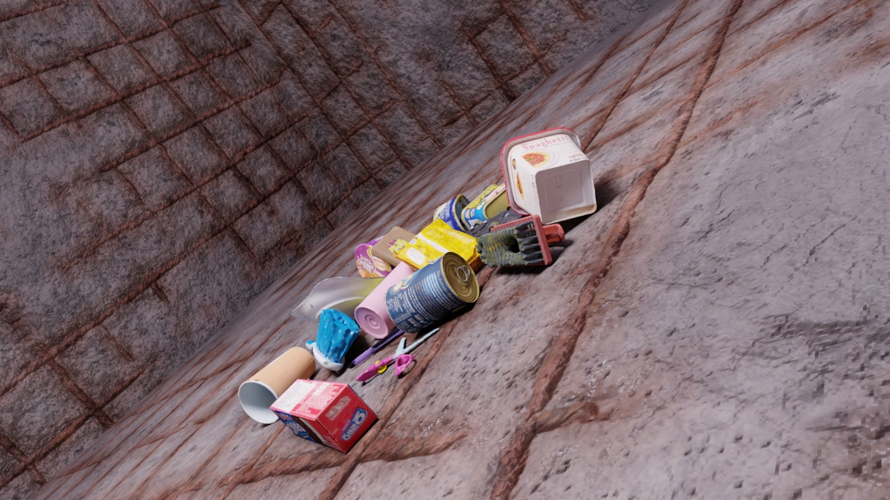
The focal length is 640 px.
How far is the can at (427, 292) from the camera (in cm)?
87.0
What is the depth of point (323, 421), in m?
0.759
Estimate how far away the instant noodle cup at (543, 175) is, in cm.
87.1
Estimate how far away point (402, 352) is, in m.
0.835
